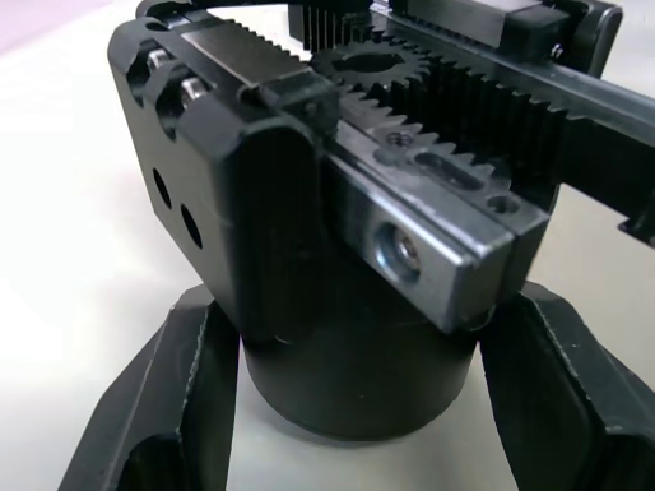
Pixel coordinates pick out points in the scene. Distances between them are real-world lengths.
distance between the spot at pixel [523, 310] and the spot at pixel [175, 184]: 5.3 centimetres
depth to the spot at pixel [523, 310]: 7.4 centimetres
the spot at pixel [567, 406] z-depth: 6.2 centimetres
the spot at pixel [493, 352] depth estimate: 8.2 centimetres
